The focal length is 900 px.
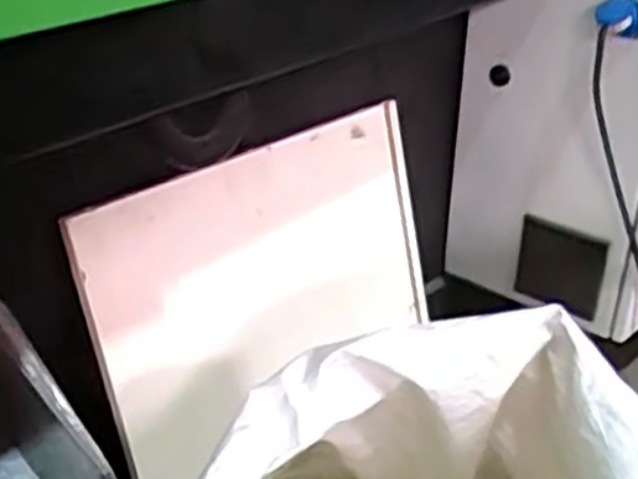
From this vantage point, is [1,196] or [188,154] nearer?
[1,196]

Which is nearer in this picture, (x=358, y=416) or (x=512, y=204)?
(x=358, y=416)

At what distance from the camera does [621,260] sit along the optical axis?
1.382 m

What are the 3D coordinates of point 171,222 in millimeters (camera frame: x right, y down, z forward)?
(-175, -20, 1065)

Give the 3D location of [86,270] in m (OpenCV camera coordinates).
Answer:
(-0.251, 0.033, 0.961)

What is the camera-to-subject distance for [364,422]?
0.872 metres

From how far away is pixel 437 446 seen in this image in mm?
911

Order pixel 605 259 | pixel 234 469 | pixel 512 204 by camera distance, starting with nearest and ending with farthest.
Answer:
pixel 234 469 < pixel 605 259 < pixel 512 204

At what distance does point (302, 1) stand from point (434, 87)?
1.547 feet

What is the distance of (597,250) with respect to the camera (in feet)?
4.576

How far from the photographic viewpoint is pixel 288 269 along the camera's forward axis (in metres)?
1.203

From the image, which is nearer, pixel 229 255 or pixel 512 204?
pixel 229 255

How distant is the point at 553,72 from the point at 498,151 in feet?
0.550

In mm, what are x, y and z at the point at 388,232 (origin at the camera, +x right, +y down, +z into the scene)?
(103, -10, 1367)

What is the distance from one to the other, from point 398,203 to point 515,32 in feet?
0.973

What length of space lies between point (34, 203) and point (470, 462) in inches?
20.18

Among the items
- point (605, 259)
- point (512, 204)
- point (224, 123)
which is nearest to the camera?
point (224, 123)

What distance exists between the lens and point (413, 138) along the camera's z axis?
55.60 inches

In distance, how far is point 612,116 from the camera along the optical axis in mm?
1305

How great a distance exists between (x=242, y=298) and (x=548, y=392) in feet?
1.407

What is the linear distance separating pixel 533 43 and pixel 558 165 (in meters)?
0.185

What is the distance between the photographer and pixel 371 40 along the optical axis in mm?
1020

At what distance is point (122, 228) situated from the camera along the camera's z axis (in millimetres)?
1009
